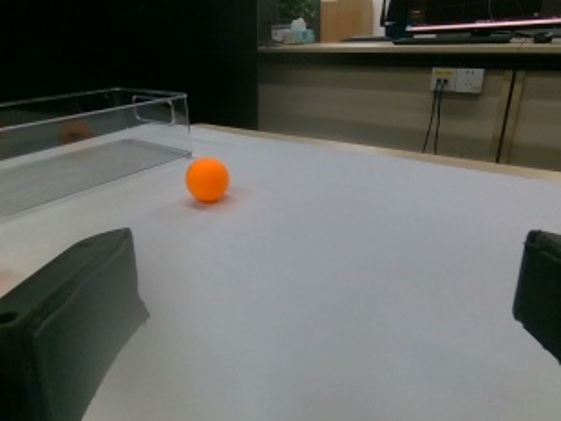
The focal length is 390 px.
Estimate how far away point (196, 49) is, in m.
1.078
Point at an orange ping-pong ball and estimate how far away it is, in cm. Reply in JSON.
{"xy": [209, 179], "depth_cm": 34.8}
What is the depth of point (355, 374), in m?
0.180
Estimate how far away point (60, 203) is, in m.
0.376
